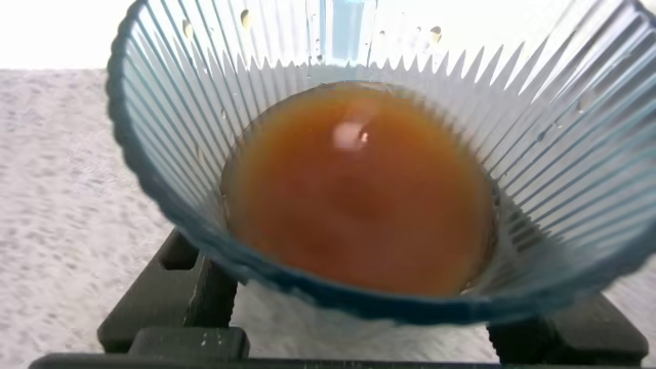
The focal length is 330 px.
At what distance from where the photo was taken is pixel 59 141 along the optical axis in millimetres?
220

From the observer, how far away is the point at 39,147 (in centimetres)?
21.9

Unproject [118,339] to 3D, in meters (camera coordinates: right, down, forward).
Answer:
(-0.039, 0.030, 0.063)

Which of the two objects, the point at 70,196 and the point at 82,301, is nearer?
the point at 82,301

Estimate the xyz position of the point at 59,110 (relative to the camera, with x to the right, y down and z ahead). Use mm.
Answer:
(-186, -52, 233)

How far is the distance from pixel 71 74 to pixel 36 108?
0.116 ft

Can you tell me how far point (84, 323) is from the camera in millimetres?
165

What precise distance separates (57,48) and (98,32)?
40 millimetres

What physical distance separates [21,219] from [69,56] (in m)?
0.125

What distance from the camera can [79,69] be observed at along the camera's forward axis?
25.1cm

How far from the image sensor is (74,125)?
0.743 ft

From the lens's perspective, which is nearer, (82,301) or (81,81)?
(82,301)

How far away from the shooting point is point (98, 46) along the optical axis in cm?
23.5

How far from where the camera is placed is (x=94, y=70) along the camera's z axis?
250 mm

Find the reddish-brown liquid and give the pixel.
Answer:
(358, 195)

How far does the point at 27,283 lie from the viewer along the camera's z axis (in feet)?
0.577

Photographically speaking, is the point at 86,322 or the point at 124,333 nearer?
the point at 124,333
